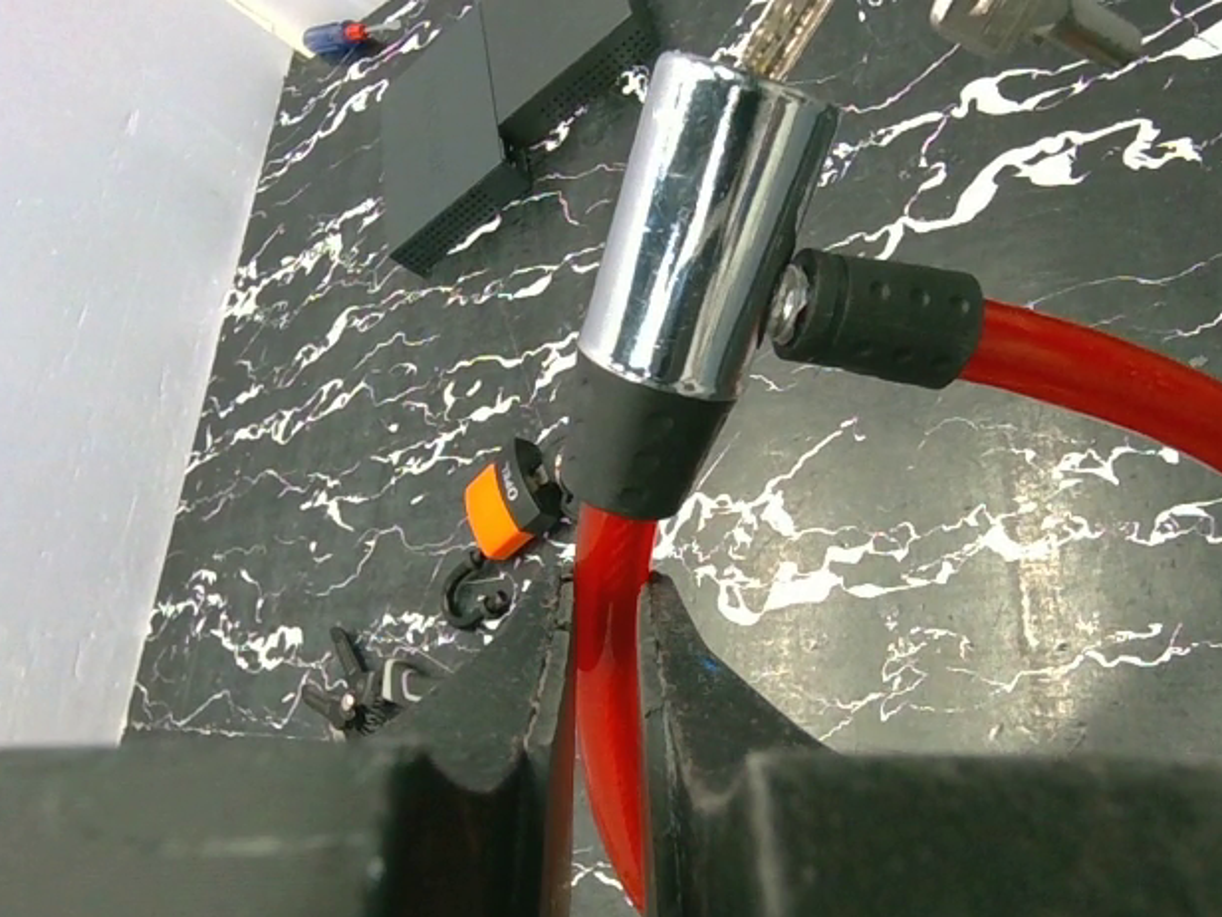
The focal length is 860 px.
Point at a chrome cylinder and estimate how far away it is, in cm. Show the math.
Position in the image: (733, 130)
Endpoints: (649, 385), (752, 76)
Span in the image = √((752 − 649)² + (385 − 76)²) = 326 px
Real span ≈ 3.8 cm
Distance = focal length × real span / span in the image = 860 × 3.8 / 326 = 10.0 cm
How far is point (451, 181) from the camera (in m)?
0.510
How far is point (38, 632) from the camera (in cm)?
57.7
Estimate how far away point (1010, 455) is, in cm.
28.9
